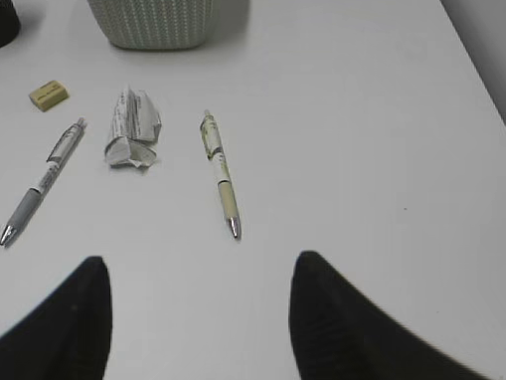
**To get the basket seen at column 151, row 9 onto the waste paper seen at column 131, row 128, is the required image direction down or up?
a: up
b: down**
b

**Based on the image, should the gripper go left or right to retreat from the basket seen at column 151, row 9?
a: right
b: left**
a

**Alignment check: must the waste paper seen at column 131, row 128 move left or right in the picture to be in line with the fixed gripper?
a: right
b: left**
a

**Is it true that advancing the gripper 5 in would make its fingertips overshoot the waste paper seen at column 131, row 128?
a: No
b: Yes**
a

